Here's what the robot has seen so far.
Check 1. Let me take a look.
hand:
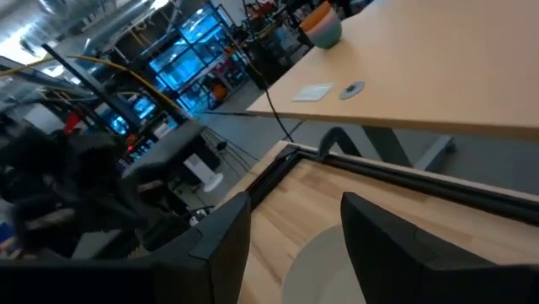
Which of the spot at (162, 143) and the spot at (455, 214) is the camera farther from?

The spot at (162, 143)

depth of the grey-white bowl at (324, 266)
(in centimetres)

39.5 centimeters

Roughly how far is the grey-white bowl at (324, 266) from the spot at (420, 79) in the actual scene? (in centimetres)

44.9 centimeters

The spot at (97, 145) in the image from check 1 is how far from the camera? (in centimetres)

35.7 centimeters

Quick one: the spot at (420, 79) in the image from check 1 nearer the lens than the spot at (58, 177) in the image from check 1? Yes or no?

No

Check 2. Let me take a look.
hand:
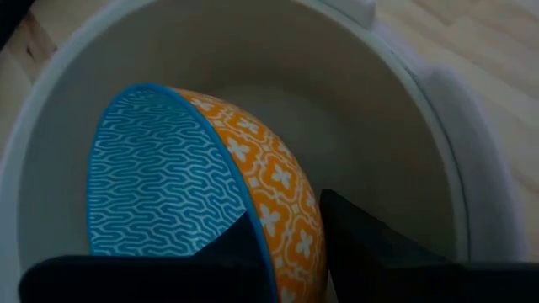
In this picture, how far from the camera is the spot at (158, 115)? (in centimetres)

11.5 centimeters

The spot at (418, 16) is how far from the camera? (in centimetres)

16.0 centimeters

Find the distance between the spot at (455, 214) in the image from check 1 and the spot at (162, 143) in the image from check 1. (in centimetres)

123.8 centimeters

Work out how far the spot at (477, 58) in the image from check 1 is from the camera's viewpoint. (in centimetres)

52.3 centimeters

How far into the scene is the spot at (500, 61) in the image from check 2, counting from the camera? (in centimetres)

14.4 centimeters

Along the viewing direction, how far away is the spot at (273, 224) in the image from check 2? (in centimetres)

6.7 centimeters

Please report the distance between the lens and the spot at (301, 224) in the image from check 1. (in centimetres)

53.3 centimeters

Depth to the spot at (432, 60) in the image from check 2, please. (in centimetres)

15.5 centimeters

